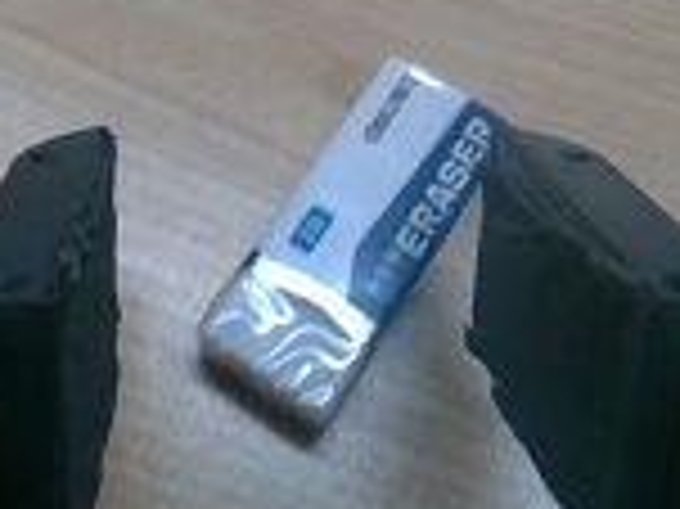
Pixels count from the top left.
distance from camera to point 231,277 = 11.3 cm
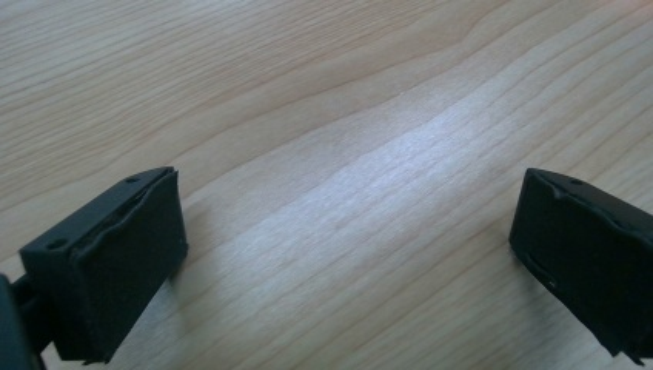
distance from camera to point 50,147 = 10.7 cm
